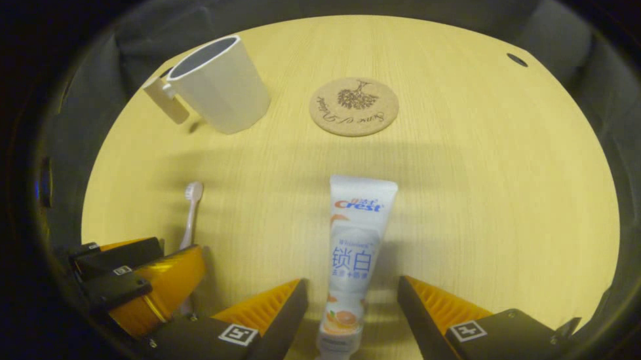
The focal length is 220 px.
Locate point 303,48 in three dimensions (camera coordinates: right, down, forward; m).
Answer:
(-0.037, -0.242, 0.279)

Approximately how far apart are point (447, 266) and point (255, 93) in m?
0.246

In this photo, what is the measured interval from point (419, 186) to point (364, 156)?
2.17 inches

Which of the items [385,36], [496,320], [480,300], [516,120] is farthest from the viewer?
[385,36]

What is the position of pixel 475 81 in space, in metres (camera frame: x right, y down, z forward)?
(0.203, -0.162, 0.199)

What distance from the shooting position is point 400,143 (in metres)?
0.177

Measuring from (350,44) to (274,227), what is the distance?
0.316m

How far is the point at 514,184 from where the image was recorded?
13.7cm

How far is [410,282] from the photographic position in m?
0.116

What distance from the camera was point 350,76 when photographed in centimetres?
22.6

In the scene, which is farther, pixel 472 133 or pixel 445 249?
pixel 472 133

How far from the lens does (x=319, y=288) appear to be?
0.456ft

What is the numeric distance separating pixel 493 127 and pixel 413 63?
0.148m

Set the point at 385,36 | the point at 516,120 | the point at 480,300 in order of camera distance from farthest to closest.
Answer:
the point at 385,36
the point at 516,120
the point at 480,300

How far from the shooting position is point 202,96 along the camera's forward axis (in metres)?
0.150

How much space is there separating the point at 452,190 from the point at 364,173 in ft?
0.256

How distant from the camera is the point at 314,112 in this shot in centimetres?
20.3

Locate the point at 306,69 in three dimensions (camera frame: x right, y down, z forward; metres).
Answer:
(-0.025, -0.169, 0.247)

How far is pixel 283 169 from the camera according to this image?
0.185 metres

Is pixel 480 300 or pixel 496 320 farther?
pixel 480 300

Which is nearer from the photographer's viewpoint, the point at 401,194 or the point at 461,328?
the point at 461,328

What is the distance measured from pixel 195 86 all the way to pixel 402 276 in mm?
235

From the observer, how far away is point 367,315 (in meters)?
0.124
